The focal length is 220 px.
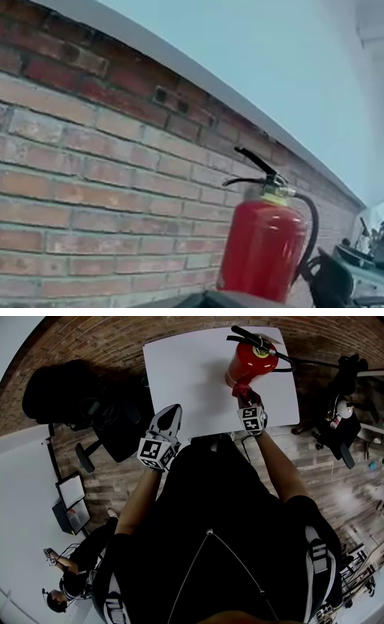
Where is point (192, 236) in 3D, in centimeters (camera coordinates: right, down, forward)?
(-0.2, 26.8, 68.2)

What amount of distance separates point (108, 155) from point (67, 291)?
0.35 metres

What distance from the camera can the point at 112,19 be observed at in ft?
1.29

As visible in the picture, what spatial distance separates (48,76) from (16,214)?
0.976 feet

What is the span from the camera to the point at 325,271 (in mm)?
775

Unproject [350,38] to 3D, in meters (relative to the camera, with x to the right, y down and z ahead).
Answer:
(1.191, -0.931, 1.390)

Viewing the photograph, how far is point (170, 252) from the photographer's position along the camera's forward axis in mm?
627

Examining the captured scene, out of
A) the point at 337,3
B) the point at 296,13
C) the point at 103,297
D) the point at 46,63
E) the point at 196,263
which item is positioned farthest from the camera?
the point at 337,3

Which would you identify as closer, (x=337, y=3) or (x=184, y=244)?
(x=184, y=244)

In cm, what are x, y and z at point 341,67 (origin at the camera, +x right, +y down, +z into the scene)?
(92.9, -57.4, 119.5)

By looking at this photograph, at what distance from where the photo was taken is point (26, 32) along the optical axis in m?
0.39

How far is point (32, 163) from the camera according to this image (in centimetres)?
40.9

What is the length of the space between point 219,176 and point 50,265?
1.862 feet

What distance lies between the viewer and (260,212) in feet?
1.08

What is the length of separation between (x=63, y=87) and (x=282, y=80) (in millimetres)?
660

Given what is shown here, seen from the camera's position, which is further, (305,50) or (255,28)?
(305,50)

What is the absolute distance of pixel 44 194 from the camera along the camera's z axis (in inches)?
16.61

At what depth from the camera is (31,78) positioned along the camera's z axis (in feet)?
1.32

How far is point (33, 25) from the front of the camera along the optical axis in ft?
1.29

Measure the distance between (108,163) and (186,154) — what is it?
23.6 centimetres

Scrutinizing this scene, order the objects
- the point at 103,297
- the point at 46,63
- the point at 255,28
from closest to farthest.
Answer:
1. the point at 46,63
2. the point at 103,297
3. the point at 255,28

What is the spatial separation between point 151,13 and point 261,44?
0.38 meters

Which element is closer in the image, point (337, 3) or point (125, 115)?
point (125, 115)
